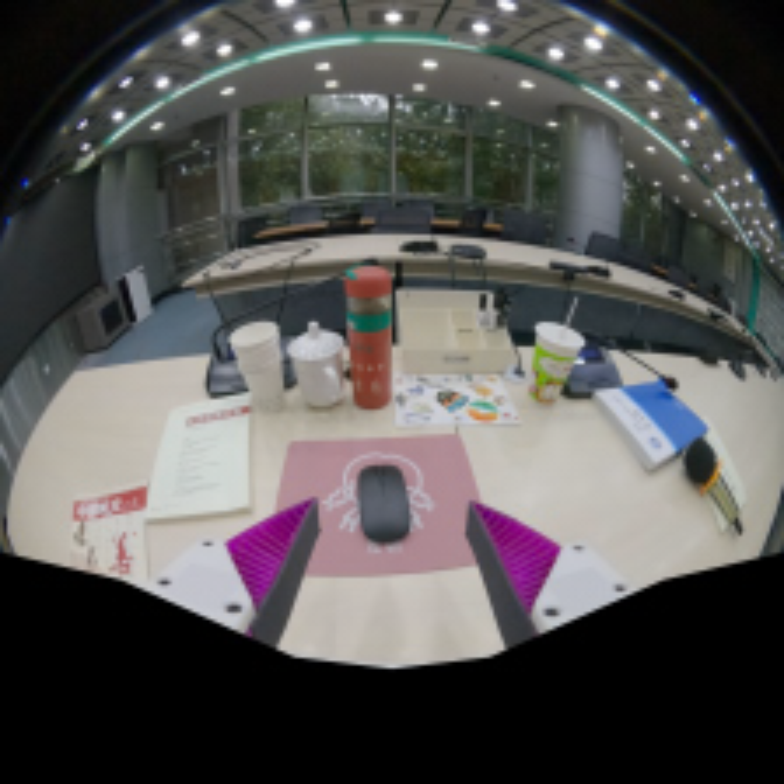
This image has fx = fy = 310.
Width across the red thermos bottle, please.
A gripper closing on the red thermos bottle needs an opening of about 5.6 cm.
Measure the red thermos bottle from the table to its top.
In this pose, the height of the red thermos bottle is 22.1 cm.
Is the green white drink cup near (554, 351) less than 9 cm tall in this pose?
Nope.
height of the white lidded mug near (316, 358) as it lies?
The white lidded mug near (316, 358) stands 12.1 cm high.
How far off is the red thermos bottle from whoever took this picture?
The image puts the red thermos bottle at a depth of 39.5 cm.
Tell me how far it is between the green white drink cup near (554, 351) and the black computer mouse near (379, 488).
The straight-line distance between the green white drink cup near (554, 351) and the black computer mouse near (379, 488) is 34.1 cm.
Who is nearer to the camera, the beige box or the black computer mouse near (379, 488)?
Of the two, the beige box and the black computer mouse near (379, 488), the one nearest the camera is the black computer mouse.
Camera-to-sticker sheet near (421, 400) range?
From the viewpoint of this photo, the sticker sheet near (421, 400) is 52.9 cm away.
